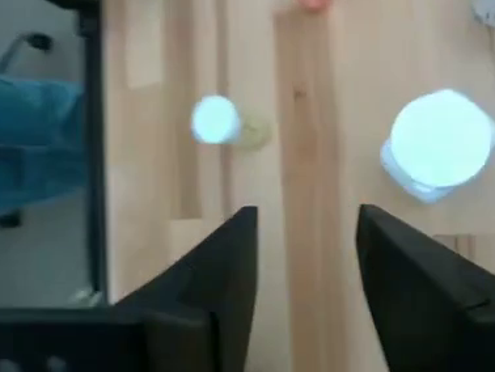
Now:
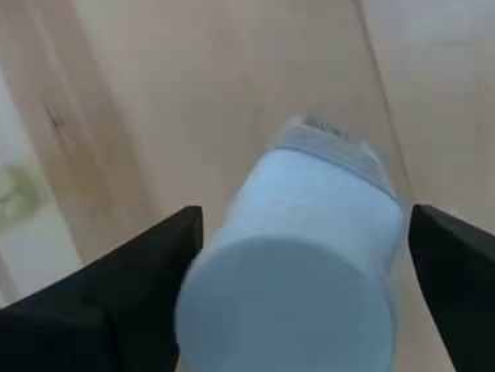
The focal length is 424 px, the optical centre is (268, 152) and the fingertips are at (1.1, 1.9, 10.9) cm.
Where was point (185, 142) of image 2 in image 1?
[372, 122]
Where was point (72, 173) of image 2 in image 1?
[296, 127]
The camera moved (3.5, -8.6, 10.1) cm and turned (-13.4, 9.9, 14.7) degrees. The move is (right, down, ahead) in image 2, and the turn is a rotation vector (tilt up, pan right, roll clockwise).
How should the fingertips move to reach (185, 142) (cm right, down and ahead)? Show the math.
In image 1: (372, 122)
Lens distortion: small
With the camera's turn undone = (372, 122) rotated by (13.4, -9.9, -14.7) degrees = (276, 5)
Parallax in y = 5 − 142 = -137 px
Pixels from centre = 5 − 152 = -147 px
Depth = (focal length × move down − pixels from centre × move ahead) ÷ parallax = (424 × (-8.6) − (-147) × 10.1) ÷ (-137) = (-3646.4 − (-1484.7)) ÷ (-137) = -2161.7 ÷ (-137) = 15.8 cm
Right of the camera = (x − centre x) × depth ÷ focal length = (185 − 268) × 15.8 ÷ 424 = -3.1 cm
Down from the camera = (y − centre y) × depth ÷ focal length = (142 − 152) × 15.8 ÷ 424 = -0.4 cm
Offset = (right, down, depth) − fingertips = (-3.1, -0.4, 15.8) − (1.1, 1.9, 10.9) = (-4.2, -2.3, 4.9) cm
Between the fingers? no
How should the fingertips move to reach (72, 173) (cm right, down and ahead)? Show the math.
In image 1: (296, 127)
Lens distortion: small
With the camera's turn undone = (296, 127) rotated by (13.4, -9.9, -14.7) degrees = (202, 28)
Parallax in y = 28 − 173 = -145 px
Pixels from centre = 28 − 152 = -124 px
Depth = (focal length × move down − pixels from centre × move ahead) ÷ parallax = (424 × (-8.6) − (-124) × 10.1) ÷ (-145) = (-3646.4 − (-1252.4)) ÷ (-145) = -2394 ÷ (-145) = 16.5 cm
Right of the camera = (x − centre x) × depth ÷ focal length = (72 − 268) × 16.5 ÷ 424 = -7.6 cm
Down from the camera = (y − centre y) × depth ÷ focal length = (173 − 152) × 16.5 ÷ 424 = 0.8 cm
Offset = (right, down, depth) − fingertips = (-7.6, 0.8, 16.5) − (1.1, 1.9, 10.9) = (-8.7, -1.1, 5.6) cm
Between the fingers? no
